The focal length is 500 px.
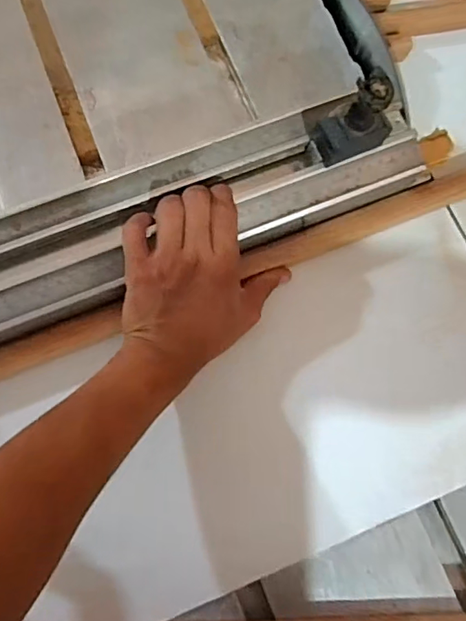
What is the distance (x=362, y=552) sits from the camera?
0.408m

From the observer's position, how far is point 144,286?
35.1cm

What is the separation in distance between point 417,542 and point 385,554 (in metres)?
0.026

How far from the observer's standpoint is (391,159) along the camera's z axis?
394 mm

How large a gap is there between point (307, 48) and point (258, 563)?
0.444 metres

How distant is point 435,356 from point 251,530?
7.86 inches

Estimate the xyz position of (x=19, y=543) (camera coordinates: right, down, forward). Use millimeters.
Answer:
(-100, 107, 240)

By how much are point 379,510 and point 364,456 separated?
39 mm

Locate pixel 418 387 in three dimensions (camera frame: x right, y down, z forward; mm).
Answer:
(147, 59, 428)

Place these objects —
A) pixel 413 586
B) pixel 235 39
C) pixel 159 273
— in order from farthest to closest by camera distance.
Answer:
pixel 235 39, pixel 413 586, pixel 159 273

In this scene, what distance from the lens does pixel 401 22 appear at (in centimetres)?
46.4

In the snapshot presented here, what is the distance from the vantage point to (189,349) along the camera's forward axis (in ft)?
1.182

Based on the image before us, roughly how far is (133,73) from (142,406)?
310 millimetres

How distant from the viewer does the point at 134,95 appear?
44.6 centimetres

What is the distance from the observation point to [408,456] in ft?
1.375

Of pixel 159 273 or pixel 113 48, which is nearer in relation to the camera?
pixel 159 273

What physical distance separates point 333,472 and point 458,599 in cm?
12.6

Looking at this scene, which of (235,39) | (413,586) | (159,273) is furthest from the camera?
(235,39)

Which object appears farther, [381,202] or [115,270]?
[381,202]

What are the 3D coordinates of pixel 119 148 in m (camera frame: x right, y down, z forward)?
(-0.103, -0.148, 0.437)

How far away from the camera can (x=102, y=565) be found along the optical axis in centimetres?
39.3

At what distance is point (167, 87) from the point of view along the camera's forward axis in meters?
0.450
